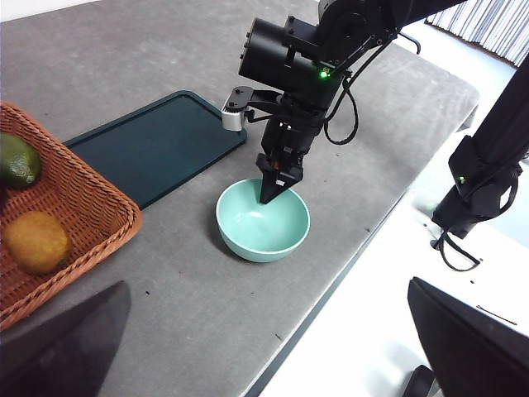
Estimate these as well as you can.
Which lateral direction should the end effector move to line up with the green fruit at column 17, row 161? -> left
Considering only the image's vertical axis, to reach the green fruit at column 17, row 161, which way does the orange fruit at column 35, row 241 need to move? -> up
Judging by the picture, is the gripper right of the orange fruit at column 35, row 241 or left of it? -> right
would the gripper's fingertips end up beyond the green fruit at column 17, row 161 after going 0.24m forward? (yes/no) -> no
